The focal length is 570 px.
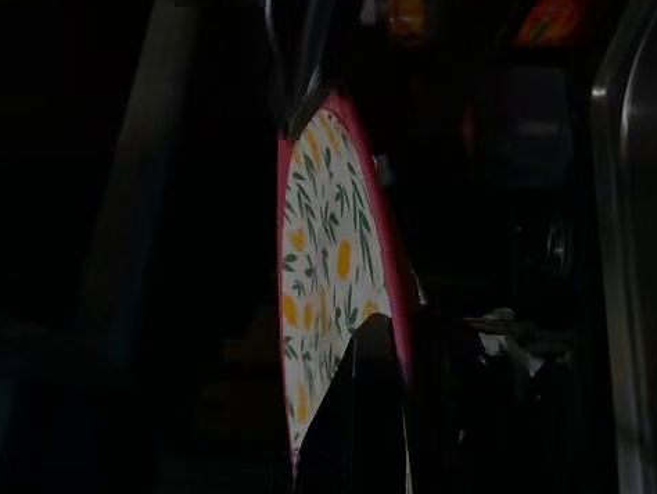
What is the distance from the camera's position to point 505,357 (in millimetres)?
578

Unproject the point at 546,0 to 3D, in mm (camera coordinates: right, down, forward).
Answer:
(227, -256, 572)

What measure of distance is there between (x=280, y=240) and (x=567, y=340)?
434mm

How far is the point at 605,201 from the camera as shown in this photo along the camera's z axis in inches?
21.68

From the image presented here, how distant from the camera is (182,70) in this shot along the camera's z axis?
2.733ft

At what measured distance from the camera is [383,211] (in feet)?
0.342

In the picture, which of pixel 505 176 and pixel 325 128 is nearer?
pixel 325 128

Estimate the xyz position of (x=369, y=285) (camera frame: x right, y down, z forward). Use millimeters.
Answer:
(10, 9, 135)

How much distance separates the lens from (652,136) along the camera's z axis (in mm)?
542

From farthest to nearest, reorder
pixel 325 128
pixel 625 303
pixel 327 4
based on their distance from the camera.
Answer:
pixel 625 303, pixel 325 128, pixel 327 4

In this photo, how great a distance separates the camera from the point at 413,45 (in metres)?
0.630

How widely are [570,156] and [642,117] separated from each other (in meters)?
0.086

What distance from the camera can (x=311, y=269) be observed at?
19.4cm

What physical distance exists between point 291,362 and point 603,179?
46.1 cm

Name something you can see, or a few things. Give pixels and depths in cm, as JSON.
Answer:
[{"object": "plate", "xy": [325, 279], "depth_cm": 18.0}]

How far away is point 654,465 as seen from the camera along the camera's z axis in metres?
0.445

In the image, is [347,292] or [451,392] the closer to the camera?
[451,392]

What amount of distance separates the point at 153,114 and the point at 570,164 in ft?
1.817
